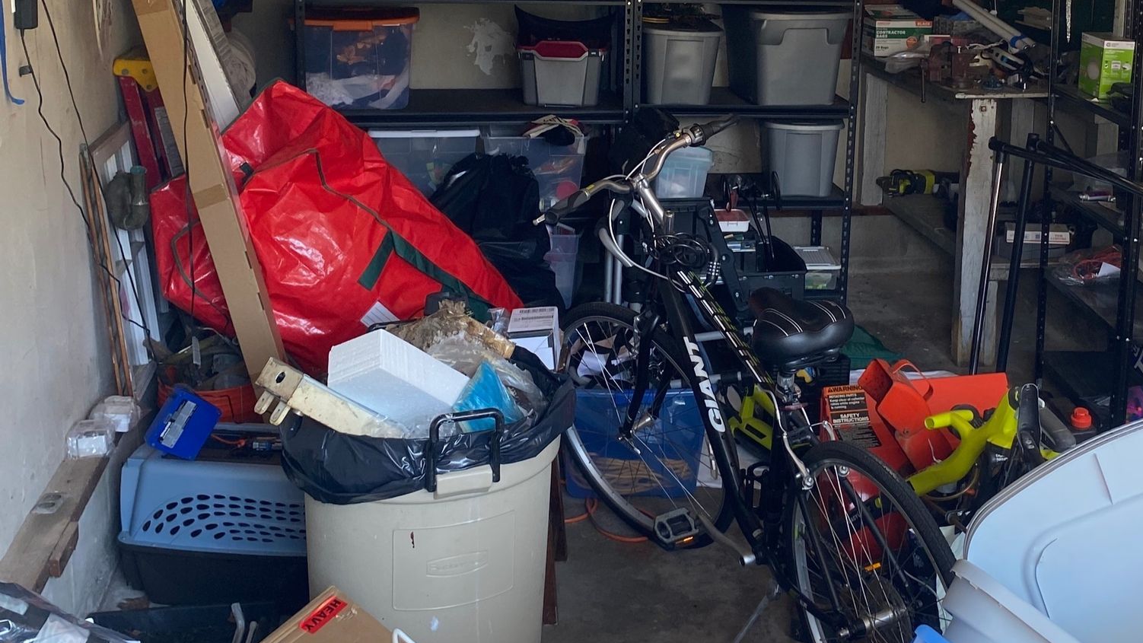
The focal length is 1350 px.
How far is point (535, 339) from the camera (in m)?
3.359
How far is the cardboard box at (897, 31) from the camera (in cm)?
490.2
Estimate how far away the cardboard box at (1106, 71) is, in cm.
396.7
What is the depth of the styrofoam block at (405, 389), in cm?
229.9
